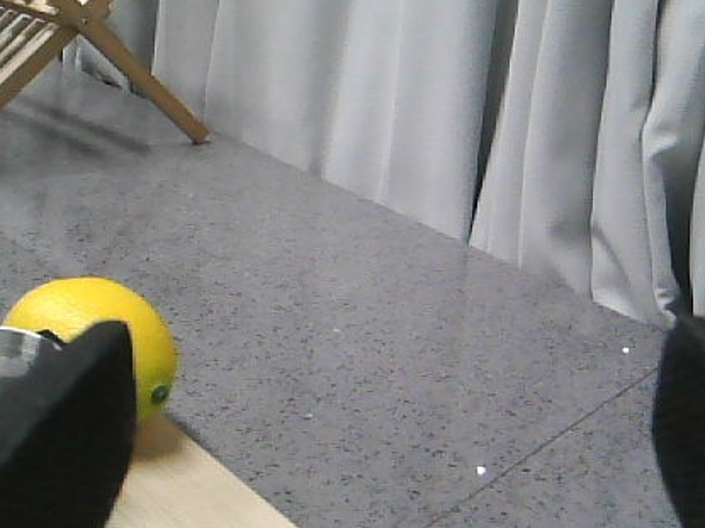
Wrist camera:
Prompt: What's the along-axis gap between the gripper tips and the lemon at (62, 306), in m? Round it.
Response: 0.22

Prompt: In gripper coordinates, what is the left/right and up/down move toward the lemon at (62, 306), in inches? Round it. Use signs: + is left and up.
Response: (6, -5)

